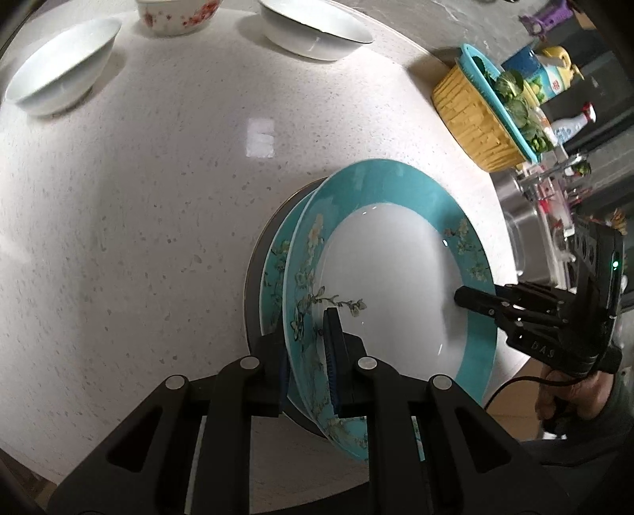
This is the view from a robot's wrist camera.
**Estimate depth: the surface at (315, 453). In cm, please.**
12.5 centimeters

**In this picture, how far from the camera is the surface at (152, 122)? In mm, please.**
135 millimeters

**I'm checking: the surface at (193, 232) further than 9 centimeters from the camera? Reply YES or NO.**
YES

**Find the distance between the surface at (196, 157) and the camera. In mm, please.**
145 millimeters

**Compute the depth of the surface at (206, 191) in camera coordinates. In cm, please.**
14.2 centimeters

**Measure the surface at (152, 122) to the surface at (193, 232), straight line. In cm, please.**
10.1 centimeters

